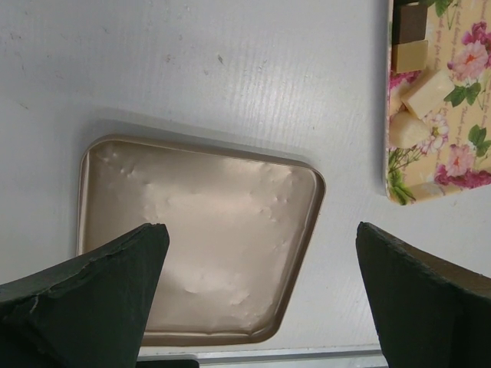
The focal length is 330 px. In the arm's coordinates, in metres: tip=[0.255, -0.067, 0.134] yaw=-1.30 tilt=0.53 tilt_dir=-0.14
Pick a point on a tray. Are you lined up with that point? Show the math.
Tray: pixel (234, 199)
Spot straight below the gripper: (226, 155)
Gap right in the picture ≈ 0.005 m
Gap up in the picture ≈ -0.039 m
Picture right, in the arm's axes = (cos(yaw), sin(yaw)) = (cos(-1.30), sin(-1.30)) = (0.267, -0.964)
Picture up, in the arm's axes = (-sin(yaw), cos(yaw)) = (0.964, 0.267)
Move = gap right × picture right + gap up × picture up = 0.005 × (0.267, -0.964) + (-0.039) × (0.964, 0.267) = (-0.036, -0.015) m
Goal = tip + move = (0.255, -0.067) + (-0.036, -0.015) = (0.219, -0.082) m
Distance to move = √((-0.036)² + (-0.015)²) = 0.039 m
Lined up (within 0.02 m)? 0.039 ≥ 0.02, so no
